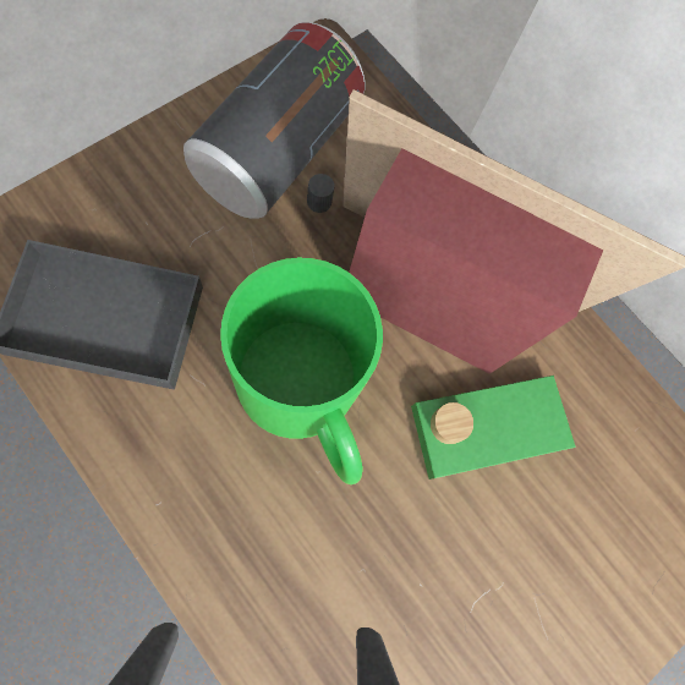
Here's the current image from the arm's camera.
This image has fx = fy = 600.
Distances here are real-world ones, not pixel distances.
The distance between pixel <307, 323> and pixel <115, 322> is 12.3 centimeters.
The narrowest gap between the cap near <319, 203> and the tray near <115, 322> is 9.4 centimeters.
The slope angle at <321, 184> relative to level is 0°.
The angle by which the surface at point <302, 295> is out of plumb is 0°.
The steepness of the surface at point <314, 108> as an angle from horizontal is 44°.
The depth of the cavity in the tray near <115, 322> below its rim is 1.8 centimeters.
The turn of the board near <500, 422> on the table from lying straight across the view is 12°.
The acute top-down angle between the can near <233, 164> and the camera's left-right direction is 56°.
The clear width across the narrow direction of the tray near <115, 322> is 6.8 centimeters.
